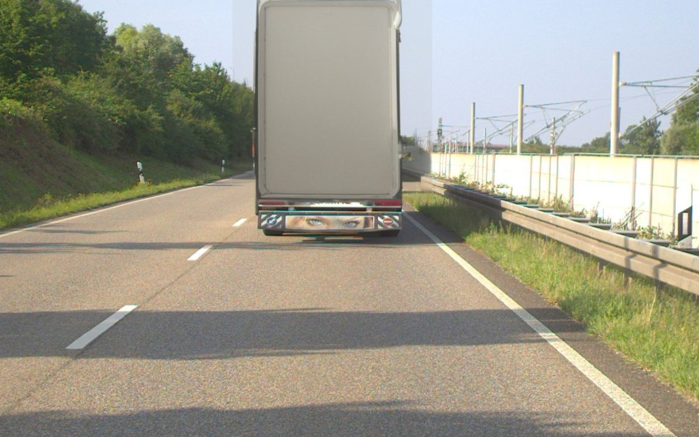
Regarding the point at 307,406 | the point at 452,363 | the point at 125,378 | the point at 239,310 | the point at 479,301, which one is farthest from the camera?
the point at 479,301

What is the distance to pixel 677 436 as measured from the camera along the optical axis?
412 inches

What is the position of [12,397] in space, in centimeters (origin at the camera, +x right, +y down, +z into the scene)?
(-206, 109, 1183)

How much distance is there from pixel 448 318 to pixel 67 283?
18.6ft

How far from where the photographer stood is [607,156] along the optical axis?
78327 mm

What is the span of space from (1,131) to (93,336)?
4904cm

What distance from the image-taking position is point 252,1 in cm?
3011

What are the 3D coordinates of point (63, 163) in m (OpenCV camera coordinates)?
(-10.11, -1.93, 68.09)

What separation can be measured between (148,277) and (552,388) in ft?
37.0

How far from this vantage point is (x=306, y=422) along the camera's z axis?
1080 cm

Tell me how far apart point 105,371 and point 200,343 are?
2.05m

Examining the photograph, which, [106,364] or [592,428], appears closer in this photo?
[592,428]

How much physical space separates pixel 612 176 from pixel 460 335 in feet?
206

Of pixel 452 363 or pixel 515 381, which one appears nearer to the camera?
pixel 515 381

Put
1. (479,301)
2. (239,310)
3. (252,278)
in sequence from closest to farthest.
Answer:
1. (239,310)
2. (479,301)
3. (252,278)

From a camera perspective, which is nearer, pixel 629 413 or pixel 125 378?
pixel 629 413

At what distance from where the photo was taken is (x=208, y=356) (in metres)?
14.2

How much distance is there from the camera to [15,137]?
6457 cm

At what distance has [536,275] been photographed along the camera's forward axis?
22.7 metres

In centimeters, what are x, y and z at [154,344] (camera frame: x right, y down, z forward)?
(-153, 98, 1510)

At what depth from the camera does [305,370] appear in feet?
44.1

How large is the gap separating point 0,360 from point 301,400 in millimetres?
3076

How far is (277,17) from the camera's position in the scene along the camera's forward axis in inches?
1180
